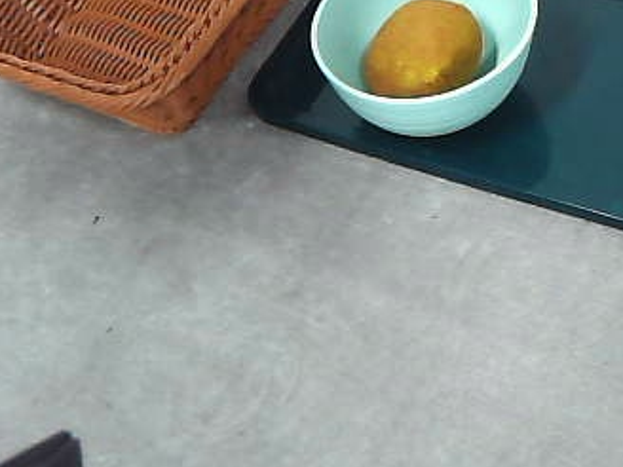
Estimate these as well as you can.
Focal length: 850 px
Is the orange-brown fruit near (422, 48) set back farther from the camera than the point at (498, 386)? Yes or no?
Yes
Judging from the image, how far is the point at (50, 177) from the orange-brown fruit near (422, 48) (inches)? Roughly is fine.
10 inches
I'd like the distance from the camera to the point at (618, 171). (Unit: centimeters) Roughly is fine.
43 centimeters
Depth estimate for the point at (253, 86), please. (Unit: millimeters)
538 millimeters
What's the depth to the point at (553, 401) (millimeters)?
376 millimeters
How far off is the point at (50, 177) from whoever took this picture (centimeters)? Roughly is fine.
54 centimeters
